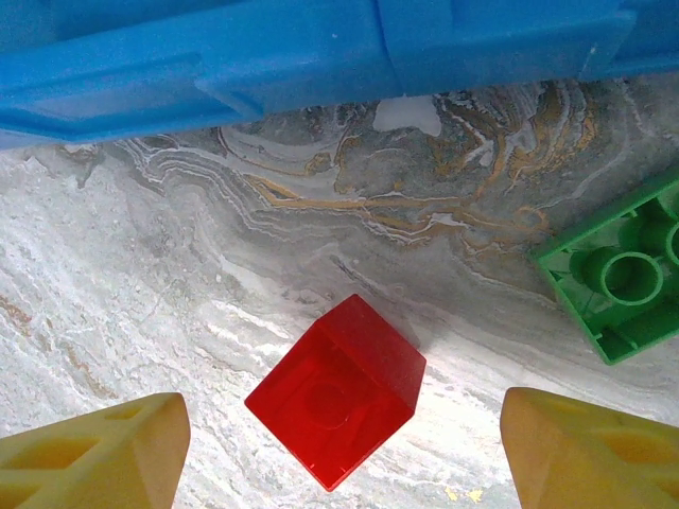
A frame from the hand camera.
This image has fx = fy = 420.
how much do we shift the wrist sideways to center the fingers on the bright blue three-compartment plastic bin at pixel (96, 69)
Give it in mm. About 58 millimetres left.
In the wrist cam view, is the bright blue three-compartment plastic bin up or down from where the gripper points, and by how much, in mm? Estimate: 70 millimetres up.
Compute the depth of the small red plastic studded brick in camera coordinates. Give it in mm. 102 millimetres, roughly.
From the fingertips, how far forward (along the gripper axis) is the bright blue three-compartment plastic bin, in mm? Looks like 35 millimetres.
